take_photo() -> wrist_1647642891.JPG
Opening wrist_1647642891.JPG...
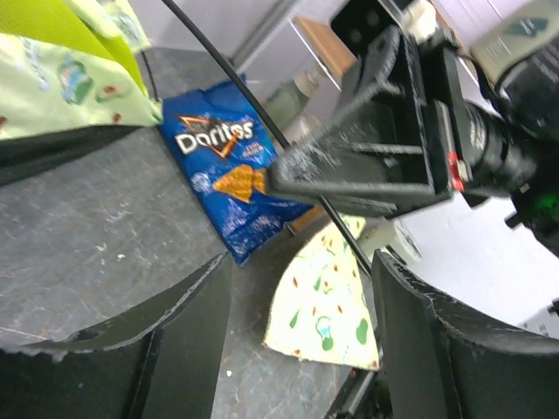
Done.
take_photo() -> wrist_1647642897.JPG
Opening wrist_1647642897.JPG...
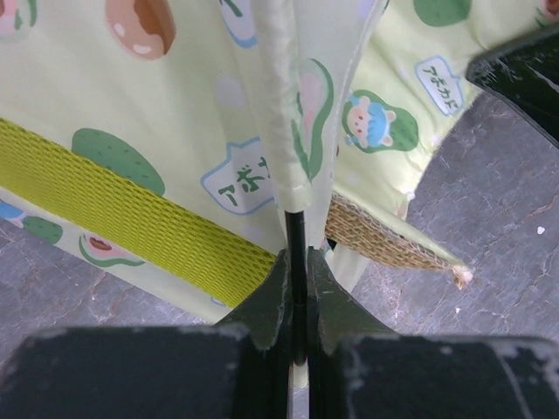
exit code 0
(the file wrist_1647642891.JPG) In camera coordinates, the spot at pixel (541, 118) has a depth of 0.216 m.
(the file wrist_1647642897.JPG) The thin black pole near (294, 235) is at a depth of 0.117 m.
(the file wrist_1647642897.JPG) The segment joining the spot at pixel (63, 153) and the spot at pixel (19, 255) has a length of 0.137 m.
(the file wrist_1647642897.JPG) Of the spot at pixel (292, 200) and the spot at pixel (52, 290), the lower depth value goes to the spot at pixel (292, 200).
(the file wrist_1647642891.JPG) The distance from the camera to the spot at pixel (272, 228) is 0.630 m.
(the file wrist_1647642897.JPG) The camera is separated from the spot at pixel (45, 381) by 0.032 m.
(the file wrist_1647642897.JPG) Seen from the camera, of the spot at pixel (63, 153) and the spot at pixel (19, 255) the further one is the spot at pixel (19, 255).
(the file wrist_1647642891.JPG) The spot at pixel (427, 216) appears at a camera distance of 0.819 m.
